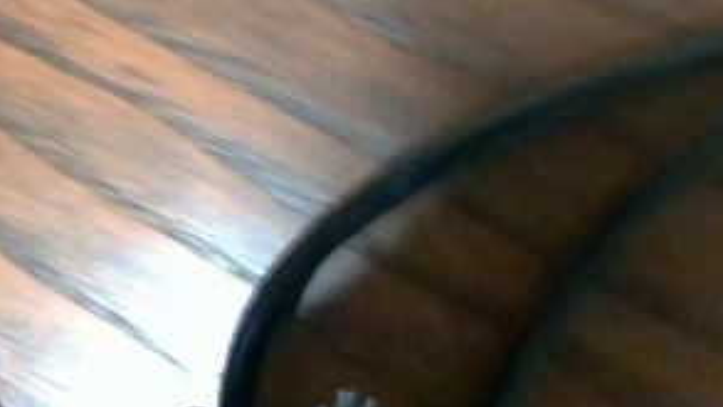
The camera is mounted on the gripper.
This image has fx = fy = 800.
Would you say the spot at pixel <176, 166> sits under 6.2 inches away from the camera?
Yes.
Report the point-to-point distance between the spot at pixel <702, 122> and the spot at pixel <487, 282>.
About 1.1 inches.
distance the spot at pixel <721, 6> and the spot at pixel <176, 166>
About 2.4 inches.
Distance of the spot at pixel <378, 297> from the lens?
About 3.7 inches.
